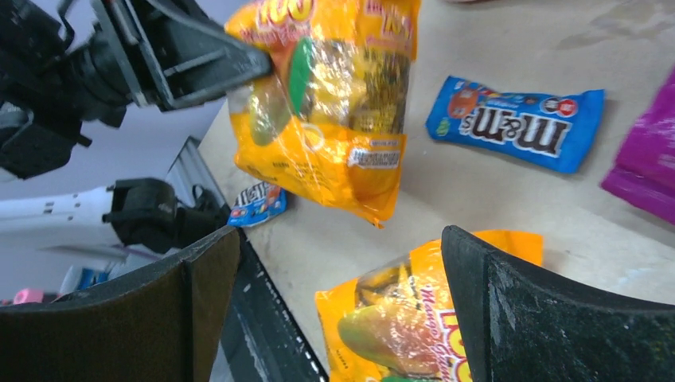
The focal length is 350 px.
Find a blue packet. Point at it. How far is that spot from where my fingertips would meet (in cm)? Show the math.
Where the fingertips would meet: at (340, 232), depth: about 15.0 cm
Blue packet: at (535, 126), depth: about 26.2 cm
Ahead = object depth - fingertip depth = 26.2 - 15.0 = 11.2 cm
Right of the fingertips: about 14.8 cm
Down from the fingertips: about -6.8 cm
Total distance = sqrt(ahead^2 + right^2 + down^2) = sqrt(11.2^2 + 14.8^2 + (-6.8)^2) = 19.8 cm
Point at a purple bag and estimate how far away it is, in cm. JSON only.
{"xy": [638, 181], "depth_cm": 19.5}
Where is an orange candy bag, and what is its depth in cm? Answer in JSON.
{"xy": [317, 115], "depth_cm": 22.1}
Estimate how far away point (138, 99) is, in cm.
24.7
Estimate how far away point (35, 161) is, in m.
0.314
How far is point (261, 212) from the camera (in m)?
0.469
